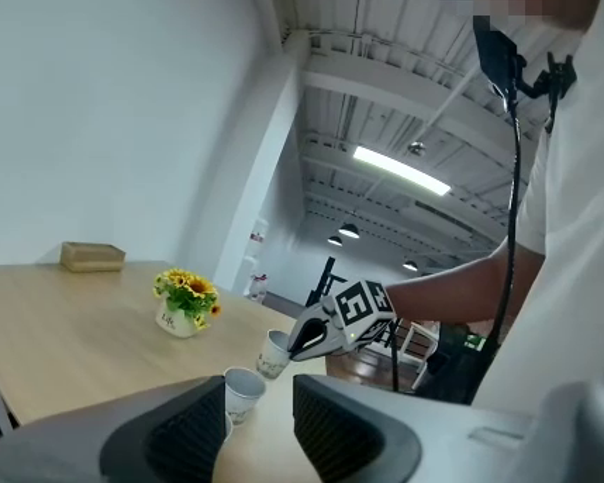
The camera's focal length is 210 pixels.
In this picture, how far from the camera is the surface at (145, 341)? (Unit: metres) 0.360
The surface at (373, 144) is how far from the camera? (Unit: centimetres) 279.7
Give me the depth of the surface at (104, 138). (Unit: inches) 20.6
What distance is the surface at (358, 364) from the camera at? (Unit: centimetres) 294.8
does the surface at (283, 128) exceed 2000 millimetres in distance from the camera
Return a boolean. False
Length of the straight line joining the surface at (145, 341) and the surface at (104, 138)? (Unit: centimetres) 72.2
